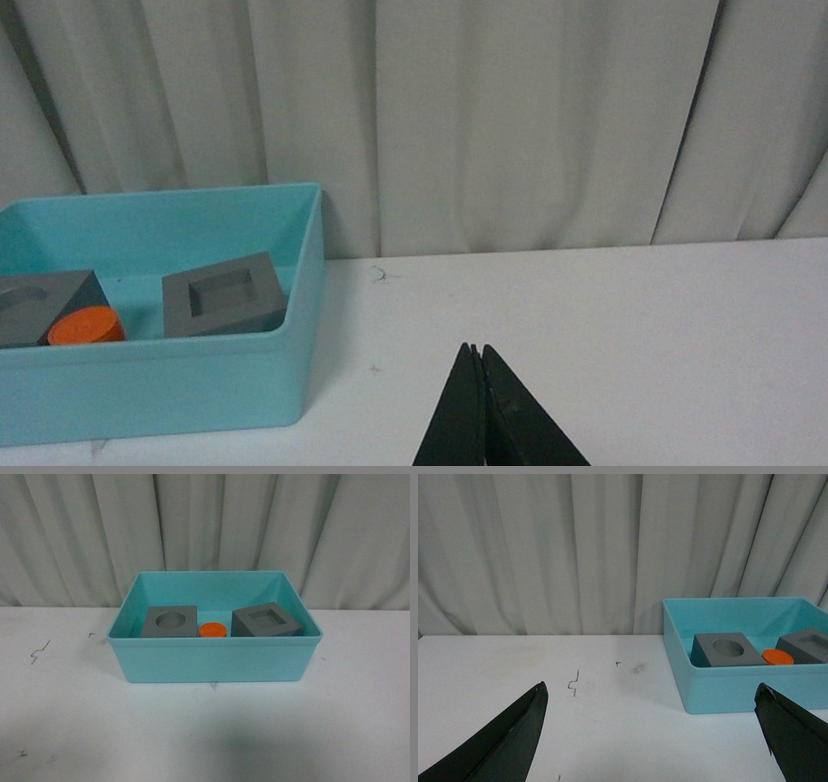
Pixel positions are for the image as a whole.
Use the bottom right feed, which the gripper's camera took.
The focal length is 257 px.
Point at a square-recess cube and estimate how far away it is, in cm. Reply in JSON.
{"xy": [805, 646], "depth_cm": 44.0}
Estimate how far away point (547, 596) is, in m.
0.553
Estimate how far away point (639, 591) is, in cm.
54.2
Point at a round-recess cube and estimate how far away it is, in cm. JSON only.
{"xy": [729, 651], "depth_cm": 43.5}
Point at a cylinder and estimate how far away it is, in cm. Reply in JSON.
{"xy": [776, 657], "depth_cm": 40.9}
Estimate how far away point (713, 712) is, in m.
0.412
